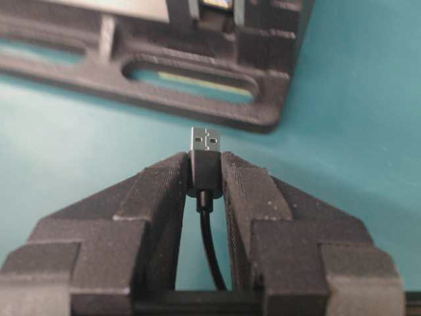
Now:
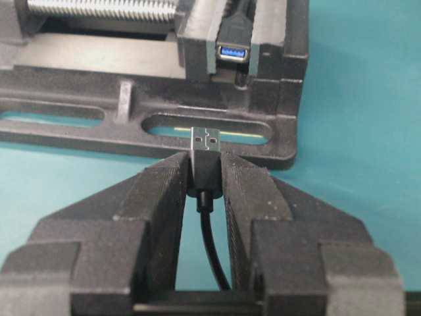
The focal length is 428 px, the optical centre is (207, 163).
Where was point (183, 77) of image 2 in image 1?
[167, 20]
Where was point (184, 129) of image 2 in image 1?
[169, 74]
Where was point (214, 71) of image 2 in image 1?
[197, 17]
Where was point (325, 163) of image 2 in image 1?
[312, 129]
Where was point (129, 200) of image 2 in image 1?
on the gripper
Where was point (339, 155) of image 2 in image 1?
[330, 121]
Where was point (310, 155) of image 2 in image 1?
[298, 118]
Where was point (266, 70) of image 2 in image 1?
[253, 19]
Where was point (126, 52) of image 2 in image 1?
out of view
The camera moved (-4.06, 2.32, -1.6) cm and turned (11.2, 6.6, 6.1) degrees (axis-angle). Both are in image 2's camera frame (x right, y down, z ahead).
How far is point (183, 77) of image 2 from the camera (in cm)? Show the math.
In image 1: (167, 20)
Lens distortion: small
With the camera's turn undone = (167, 20) rotated by (-11.2, -6.6, -6.1) degrees = (109, 114)
Parallax in x = 109 - 183 = -74 px
Pixels from centre = 109 - 207 = -98 px
Depth = (focal length * move right - pixels from centre * move ahead) / parallax = (428 * (-4.06) - (-98) * (-1.6)) / (-74) = (-1737.68 - 156.8) / (-74) = -1894.48 / (-74) = 25.6 cm
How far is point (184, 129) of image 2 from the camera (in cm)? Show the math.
In image 1: (169, 74)
Lens distortion: small
With the camera's turn undone = (169, 74) rotated by (-11.2, -6.6, -6.1) degrees = (115, 165)
Parallax in x = 115 - 184 = -69 px
Pixels from centre = 115 - 207 = -92 px
Depth = (focal length * move right - pixels from centre * move ahead) / parallax = (428 * (-4.06) - (-92) * (-1.6)) / (-69) = (-1737.68 - 147.2) / (-69) = -1884.88 / (-69) = 27.3 cm
